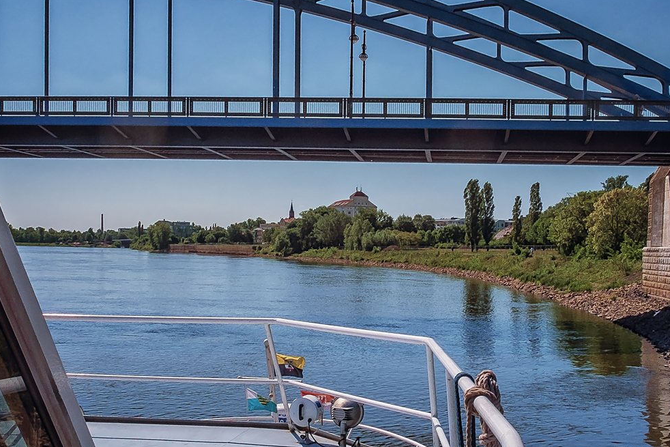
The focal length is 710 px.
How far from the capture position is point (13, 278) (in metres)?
1.39

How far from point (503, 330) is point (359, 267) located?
37.4 m

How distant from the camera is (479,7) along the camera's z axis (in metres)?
30.6

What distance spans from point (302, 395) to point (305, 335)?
62.3 feet

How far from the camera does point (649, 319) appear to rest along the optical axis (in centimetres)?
2357

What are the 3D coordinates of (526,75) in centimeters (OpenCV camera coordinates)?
(831, -638, 3109)

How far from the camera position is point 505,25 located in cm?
3027

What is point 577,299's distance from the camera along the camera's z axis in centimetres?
3332

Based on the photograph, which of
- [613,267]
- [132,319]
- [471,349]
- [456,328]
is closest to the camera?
[132,319]

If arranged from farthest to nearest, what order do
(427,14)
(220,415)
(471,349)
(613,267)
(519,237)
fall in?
(519,237) > (613,267) > (427,14) > (471,349) > (220,415)

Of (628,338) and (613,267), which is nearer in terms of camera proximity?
(628,338)

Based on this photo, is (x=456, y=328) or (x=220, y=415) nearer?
(x=220, y=415)

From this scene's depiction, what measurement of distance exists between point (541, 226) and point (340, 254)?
63.7 feet

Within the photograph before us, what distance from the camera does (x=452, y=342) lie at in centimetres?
2185

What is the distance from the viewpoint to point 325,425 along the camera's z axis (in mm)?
7139

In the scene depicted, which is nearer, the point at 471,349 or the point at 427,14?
the point at 471,349

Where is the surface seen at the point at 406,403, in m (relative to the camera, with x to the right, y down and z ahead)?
(1.37, 3.47, 13.37)

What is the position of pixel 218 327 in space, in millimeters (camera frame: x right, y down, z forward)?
(-4128, 3700, 25074)

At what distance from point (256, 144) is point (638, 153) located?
40.6 feet

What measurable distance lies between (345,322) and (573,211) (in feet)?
97.7

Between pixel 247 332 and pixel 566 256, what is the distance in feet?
95.9

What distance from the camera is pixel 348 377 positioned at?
1613 cm

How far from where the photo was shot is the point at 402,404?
1311 cm
